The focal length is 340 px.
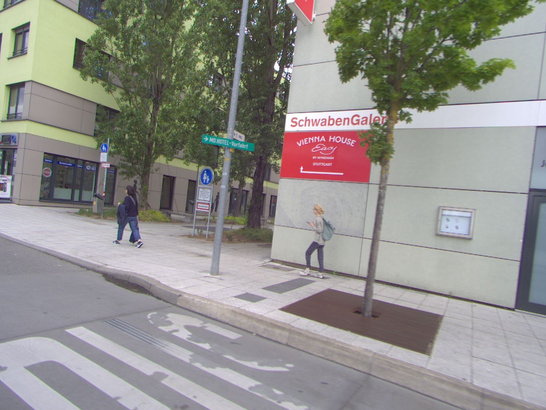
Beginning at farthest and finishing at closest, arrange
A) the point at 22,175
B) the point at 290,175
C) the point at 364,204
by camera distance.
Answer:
1. the point at 22,175
2. the point at 290,175
3. the point at 364,204

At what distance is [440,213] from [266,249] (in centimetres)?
645

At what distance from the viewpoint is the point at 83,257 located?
24.6 feet

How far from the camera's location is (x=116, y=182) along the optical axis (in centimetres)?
2168

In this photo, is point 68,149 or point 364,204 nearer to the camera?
point 364,204

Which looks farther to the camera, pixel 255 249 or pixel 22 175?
pixel 22 175

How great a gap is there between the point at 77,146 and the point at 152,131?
454 cm

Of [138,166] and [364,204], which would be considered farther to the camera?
[138,166]

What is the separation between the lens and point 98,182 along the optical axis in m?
20.6

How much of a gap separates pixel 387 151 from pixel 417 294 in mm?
3579

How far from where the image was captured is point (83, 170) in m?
19.8

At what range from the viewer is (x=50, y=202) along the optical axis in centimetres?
1838

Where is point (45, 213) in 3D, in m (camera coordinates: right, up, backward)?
(-11.12, -0.39, -16.42)

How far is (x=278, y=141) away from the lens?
38.3 ft

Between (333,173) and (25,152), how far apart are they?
16.5 metres

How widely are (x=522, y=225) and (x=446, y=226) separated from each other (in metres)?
1.27

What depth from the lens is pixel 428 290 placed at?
23.2ft

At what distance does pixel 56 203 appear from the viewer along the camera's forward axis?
61.3 ft

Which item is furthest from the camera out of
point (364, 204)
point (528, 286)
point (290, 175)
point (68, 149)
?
point (68, 149)

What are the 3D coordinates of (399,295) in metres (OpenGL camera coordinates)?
(2.54, -1.75, -6.72)

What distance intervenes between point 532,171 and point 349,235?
3694 millimetres

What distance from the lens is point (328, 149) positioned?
8.49 meters

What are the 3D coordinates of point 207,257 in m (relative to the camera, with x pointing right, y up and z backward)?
(-1.82, -1.41, -9.29)
